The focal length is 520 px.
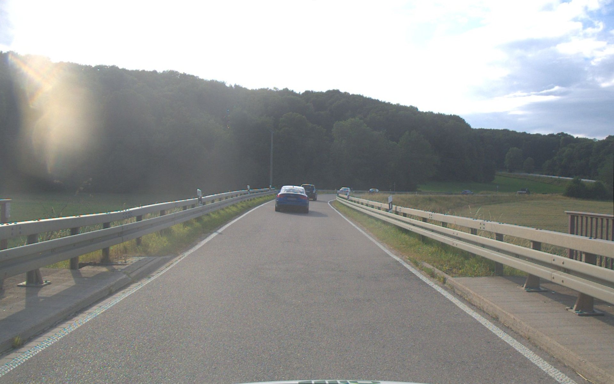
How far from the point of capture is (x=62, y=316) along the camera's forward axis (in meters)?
5.61

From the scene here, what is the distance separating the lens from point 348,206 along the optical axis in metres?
32.5

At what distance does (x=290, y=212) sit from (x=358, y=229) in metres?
7.97

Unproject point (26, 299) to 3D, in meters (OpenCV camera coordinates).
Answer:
(-3.24, 1.19, 5.86)

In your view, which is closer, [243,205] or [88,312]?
[88,312]

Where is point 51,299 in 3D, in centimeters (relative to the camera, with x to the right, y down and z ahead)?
(-300, 121, 593)

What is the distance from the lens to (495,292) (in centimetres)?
664

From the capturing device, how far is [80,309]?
597 centimetres

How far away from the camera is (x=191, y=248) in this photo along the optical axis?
11.4 meters

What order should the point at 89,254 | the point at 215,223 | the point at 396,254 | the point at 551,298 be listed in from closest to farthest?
the point at 551,298
the point at 89,254
the point at 396,254
the point at 215,223

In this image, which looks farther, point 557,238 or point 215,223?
point 215,223

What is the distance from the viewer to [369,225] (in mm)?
19117

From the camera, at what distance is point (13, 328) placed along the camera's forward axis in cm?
485

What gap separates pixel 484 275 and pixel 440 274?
95cm

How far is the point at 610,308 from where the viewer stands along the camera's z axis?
577cm

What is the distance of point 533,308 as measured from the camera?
19.0 ft

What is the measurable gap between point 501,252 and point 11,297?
6487 millimetres

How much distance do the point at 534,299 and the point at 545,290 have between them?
1.94 ft

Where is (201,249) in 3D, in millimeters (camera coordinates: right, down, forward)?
(-2419, 1260, 11308)

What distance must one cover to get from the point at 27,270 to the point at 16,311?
5.11 ft

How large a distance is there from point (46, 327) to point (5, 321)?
0.39 meters

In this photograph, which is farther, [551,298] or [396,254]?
[396,254]

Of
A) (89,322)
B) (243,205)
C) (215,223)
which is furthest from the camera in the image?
(243,205)
